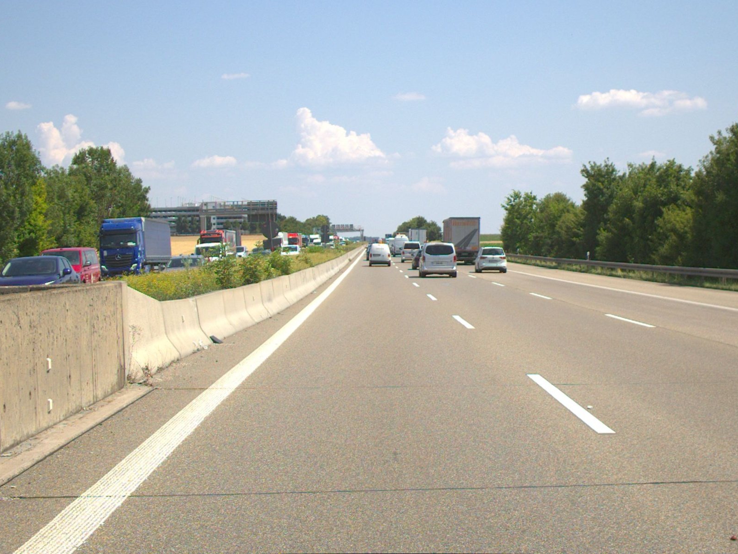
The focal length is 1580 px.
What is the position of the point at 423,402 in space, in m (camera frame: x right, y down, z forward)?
(0.55, 1.26, 15.97)

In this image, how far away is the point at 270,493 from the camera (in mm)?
10129

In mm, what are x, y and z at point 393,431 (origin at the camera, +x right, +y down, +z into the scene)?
(207, 1317, 13571)

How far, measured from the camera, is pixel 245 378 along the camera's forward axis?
1872cm

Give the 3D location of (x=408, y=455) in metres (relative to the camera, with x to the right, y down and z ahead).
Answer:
(0.30, 1.34, 11.91)

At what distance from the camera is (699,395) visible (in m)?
16.9

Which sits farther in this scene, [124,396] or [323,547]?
[124,396]

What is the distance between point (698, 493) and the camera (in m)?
10.2

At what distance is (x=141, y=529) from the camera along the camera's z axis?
8.79 meters

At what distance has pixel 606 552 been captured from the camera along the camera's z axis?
815cm

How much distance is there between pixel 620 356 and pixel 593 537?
584 inches

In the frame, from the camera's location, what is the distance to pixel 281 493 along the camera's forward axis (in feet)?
33.1

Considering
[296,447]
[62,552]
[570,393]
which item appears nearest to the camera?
[62,552]

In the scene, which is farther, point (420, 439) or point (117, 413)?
point (117, 413)

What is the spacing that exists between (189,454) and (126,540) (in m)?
3.50

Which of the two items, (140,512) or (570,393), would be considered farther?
(570,393)

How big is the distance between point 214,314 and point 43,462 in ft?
47.2

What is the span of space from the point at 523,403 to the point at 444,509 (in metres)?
6.69

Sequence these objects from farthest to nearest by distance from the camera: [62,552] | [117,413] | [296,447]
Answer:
[117,413], [296,447], [62,552]

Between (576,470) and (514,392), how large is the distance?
6.07 meters

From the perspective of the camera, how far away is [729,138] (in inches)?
3019

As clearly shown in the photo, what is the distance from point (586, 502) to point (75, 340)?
5594 millimetres

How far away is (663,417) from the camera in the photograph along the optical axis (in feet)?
48.1
